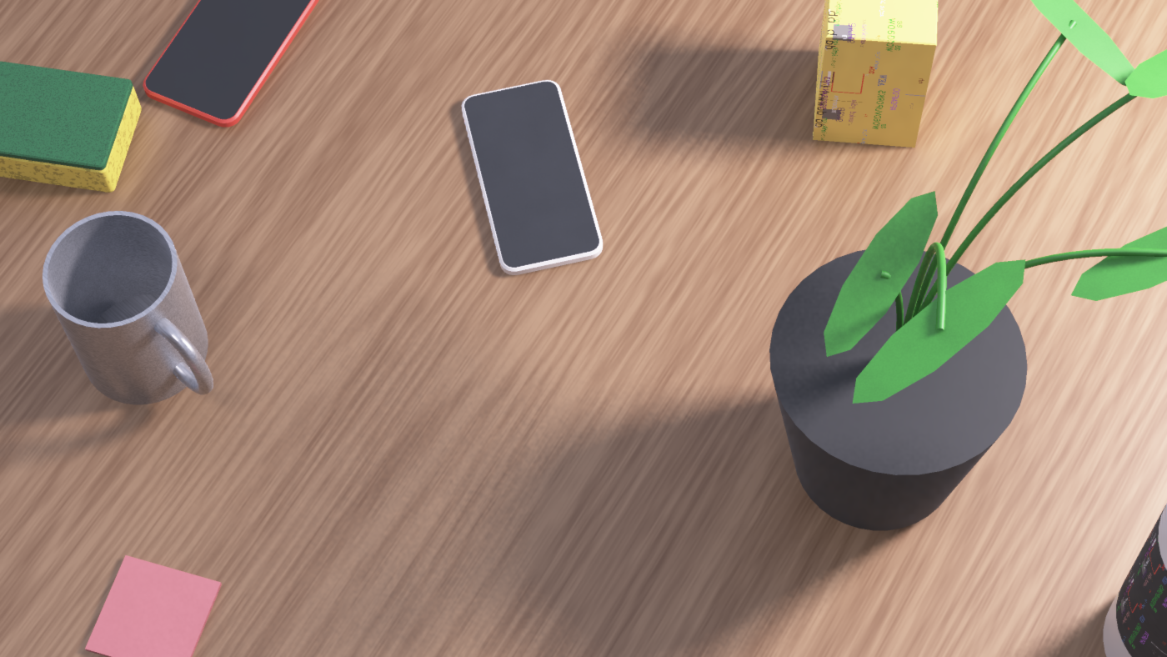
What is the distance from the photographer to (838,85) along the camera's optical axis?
1.39 meters

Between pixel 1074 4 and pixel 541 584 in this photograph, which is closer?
pixel 1074 4

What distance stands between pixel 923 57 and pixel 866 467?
305 millimetres

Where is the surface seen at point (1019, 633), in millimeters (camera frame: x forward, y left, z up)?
(1283, -263, -184)

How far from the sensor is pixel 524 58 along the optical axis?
1.49 meters

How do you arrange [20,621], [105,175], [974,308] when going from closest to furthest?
[974,308], [20,621], [105,175]

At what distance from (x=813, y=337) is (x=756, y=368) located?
0.471 ft

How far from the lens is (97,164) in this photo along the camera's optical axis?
1416 millimetres

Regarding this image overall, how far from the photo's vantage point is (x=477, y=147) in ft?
4.75

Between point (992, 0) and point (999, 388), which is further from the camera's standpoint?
point (992, 0)

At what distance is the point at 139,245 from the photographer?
134.6 cm

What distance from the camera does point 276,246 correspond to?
1.42 m

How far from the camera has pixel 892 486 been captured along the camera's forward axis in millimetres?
1213

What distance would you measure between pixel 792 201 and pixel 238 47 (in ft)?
1.32

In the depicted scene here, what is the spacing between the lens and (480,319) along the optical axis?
4.571 ft

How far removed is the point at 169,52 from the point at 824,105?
459mm

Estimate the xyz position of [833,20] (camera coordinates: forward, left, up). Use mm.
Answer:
(1353, -159, 196)
